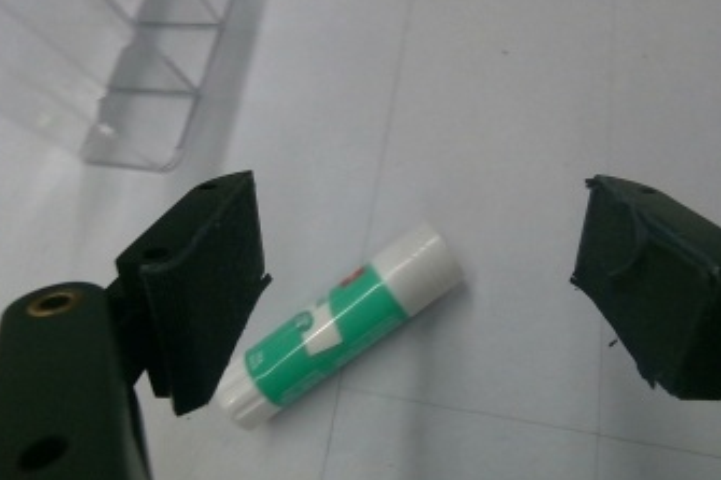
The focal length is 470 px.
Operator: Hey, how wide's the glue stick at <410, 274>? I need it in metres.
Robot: Roughly 0.023 metres.
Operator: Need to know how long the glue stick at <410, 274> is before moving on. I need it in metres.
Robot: Roughly 0.095 metres.
